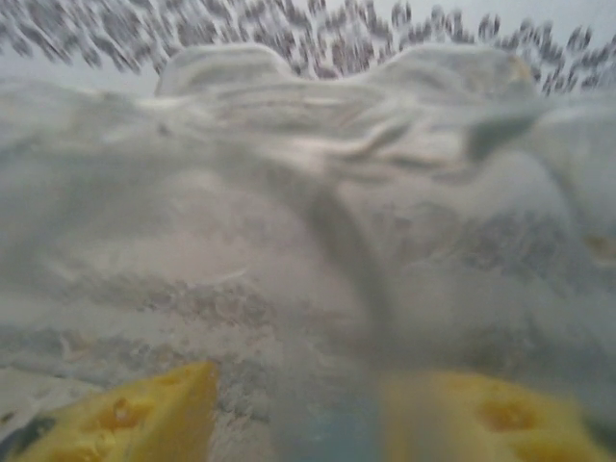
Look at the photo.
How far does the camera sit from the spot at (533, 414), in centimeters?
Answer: 6.6 cm
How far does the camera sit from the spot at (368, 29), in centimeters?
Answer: 26.6 cm
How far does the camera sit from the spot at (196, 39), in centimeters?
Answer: 28.6 cm
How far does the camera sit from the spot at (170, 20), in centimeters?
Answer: 28.1 cm
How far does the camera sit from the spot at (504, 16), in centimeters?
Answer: 25.1 cm
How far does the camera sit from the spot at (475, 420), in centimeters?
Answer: 6.5 cm
